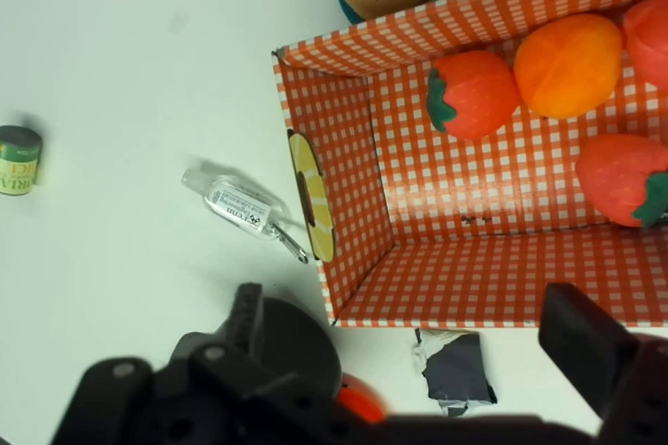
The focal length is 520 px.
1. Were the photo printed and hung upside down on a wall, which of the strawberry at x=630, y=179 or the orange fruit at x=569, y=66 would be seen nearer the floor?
the orange fruit
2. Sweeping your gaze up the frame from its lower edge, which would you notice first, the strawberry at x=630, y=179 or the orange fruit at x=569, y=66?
the strawberry
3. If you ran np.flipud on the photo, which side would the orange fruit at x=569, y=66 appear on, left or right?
right
